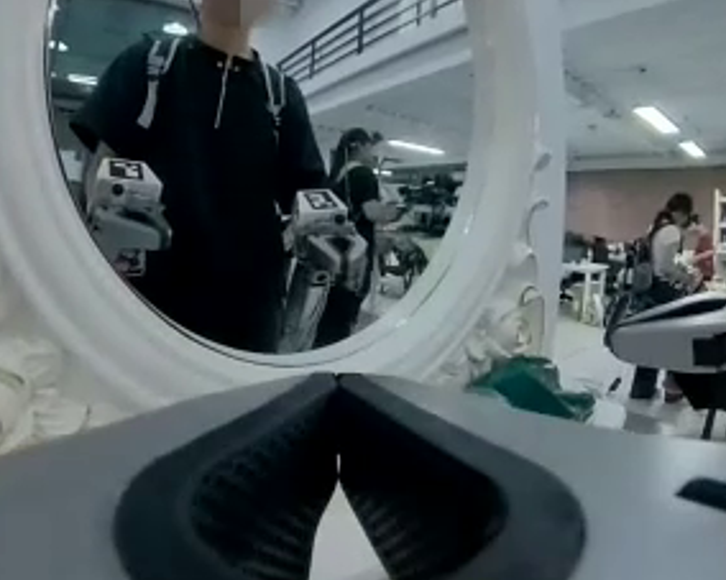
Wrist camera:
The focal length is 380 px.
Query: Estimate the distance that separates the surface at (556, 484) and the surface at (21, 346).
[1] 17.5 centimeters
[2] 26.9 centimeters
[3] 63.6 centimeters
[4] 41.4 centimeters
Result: [2]
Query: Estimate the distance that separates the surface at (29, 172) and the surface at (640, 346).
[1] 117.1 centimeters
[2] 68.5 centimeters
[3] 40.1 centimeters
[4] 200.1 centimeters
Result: [3]
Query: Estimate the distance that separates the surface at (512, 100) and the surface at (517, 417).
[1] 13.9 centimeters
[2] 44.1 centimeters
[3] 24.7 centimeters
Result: [2]
